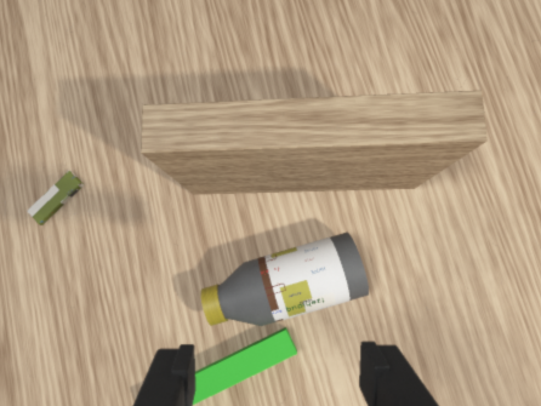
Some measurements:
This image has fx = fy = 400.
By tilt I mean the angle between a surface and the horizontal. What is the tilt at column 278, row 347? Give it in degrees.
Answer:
0 degrees
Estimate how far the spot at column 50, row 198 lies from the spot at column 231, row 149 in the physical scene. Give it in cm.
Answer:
22.1 cm
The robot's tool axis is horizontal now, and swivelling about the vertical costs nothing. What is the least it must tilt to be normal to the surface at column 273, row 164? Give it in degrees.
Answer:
0 degrees
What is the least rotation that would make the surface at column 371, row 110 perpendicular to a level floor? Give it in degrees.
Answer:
90 degrees
